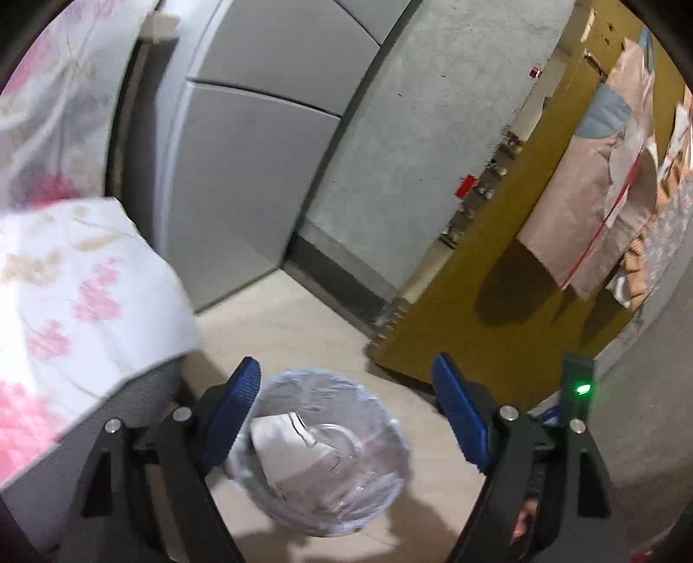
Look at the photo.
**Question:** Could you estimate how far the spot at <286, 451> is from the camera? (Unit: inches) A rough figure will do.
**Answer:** That's 16 in.

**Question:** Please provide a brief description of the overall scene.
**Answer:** The photograph shows an indoor area with a pale floor, where a gripper is positioned above a round, plastic-lined bin containing a white item. Fabric with a pink floral pattern covers furniture on the left, beside a grey panelled surface. On the right, aprons or similar fabric items hang against a mustard-coloured door, next to a plain grey wall.

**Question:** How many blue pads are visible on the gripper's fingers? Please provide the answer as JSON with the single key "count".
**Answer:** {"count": 2}

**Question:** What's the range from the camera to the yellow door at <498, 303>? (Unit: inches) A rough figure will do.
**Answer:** Estimated at 23 in.

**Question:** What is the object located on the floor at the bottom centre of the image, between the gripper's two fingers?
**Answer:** It is a round bin lined with a translucent plastic bag.

